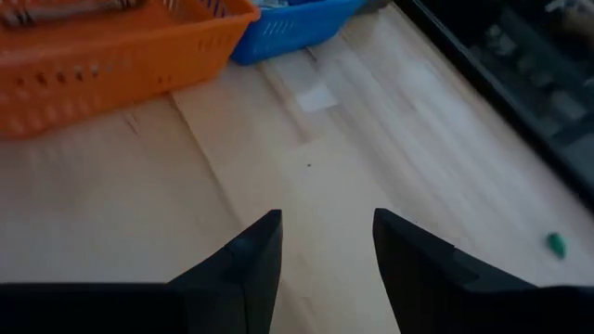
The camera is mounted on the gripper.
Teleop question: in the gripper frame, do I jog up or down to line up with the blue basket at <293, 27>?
Up

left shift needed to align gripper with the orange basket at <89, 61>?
Yes

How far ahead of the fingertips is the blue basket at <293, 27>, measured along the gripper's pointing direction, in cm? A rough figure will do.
16 centimetres

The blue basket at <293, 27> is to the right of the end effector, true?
No

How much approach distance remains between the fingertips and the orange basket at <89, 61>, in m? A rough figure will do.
0.05 metres

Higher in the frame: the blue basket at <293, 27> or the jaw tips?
The blue basket at <293, 27>

